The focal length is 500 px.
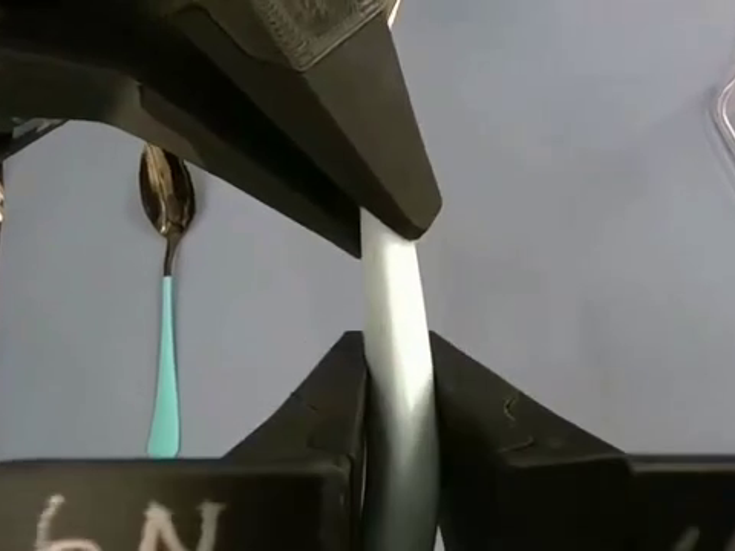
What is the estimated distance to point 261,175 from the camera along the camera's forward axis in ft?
0.303

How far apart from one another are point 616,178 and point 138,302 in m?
0.291

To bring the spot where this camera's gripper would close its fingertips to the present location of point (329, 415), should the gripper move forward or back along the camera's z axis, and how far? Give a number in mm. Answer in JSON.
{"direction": "back", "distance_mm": 42}

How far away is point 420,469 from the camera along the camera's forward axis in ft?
0.248

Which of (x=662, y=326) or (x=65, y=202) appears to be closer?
(x=662, y=326)

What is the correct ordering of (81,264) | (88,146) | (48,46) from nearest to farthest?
(48,46) → (81,264) → (88,146)

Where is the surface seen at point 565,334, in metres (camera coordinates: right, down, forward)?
(0.095, 0.028, 0.243)

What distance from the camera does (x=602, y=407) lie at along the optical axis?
22.9 cm

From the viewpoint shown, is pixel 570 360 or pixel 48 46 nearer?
pixel 48 46

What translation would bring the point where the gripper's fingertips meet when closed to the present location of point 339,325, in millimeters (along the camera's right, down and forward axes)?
(-23, 10, 166)

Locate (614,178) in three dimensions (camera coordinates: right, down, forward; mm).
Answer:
(126, -50, 257)

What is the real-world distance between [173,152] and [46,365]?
1.000 ft

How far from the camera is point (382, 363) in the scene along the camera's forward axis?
0.270 ft

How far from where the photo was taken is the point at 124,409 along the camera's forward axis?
29.9 centimetres

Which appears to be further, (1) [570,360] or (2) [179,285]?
(2) [179,285]

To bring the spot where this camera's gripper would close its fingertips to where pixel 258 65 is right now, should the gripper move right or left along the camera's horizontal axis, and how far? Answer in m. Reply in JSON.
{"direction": "left", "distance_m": 0.023}

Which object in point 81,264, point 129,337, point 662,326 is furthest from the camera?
point 81,264

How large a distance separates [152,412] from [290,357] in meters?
0.093

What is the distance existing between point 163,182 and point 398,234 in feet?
0.877

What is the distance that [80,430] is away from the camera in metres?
0.303

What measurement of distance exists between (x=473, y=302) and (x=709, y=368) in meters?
0.106

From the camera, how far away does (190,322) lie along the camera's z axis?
0.996 feet

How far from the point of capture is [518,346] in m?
0.247

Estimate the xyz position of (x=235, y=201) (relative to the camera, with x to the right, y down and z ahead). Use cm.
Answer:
(-8.6, -4.8, 32.0)

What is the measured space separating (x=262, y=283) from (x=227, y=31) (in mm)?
235

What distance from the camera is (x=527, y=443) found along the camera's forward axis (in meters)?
0.063

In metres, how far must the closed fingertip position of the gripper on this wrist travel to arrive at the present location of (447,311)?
0.156
